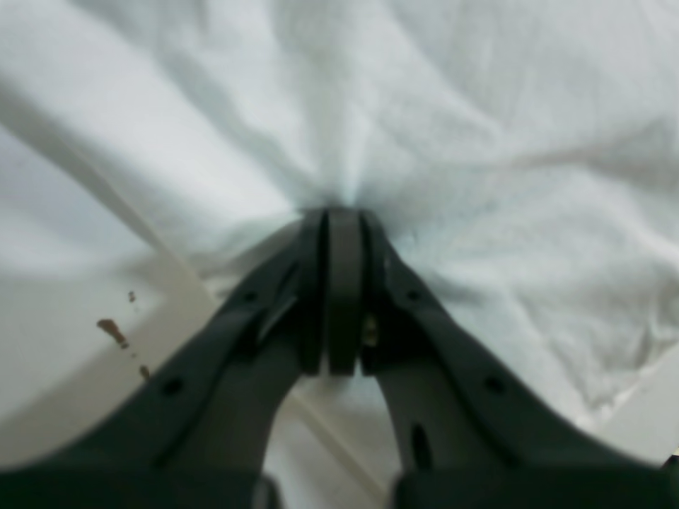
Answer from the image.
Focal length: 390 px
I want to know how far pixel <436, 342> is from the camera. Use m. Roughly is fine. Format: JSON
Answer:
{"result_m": 0.07}
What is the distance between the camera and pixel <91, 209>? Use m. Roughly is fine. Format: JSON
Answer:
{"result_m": 0.11}
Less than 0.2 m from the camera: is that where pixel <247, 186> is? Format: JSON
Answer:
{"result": true}
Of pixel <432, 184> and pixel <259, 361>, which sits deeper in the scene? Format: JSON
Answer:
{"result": "pixel <432, 184>"}
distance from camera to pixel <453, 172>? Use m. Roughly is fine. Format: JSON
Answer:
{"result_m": 0.13}
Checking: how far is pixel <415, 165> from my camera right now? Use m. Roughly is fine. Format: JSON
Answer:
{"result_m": 0.13}
